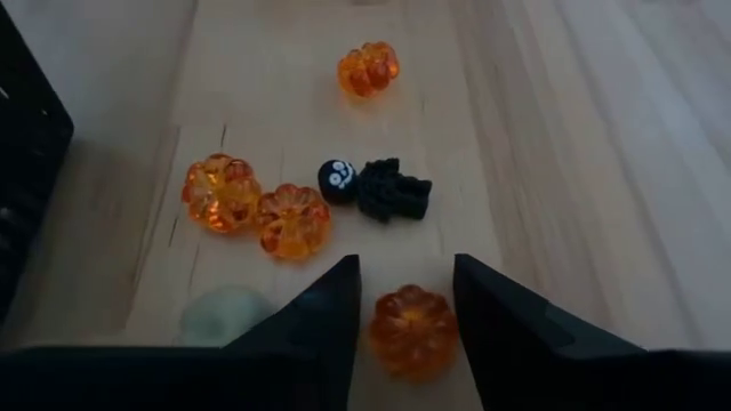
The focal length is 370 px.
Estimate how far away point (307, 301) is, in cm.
7.5
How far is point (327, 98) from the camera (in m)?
0.140
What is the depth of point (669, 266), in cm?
11.3
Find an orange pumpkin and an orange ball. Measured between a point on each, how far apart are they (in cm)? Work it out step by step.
Orange pumpkin: pixel (412, 331), depth ≈ 9.5 cm
Orange ball: pixel (369, 69), depth ≈ 13.3 cm
Offset in the image plane ≈ 8.2 cm
Depth offset = 13.3 - 9.5 = 3.8 cm
Distance = √(offset in the image plane² + depth offset²) = √(8.2² + 3.8²) = 9.0 cm
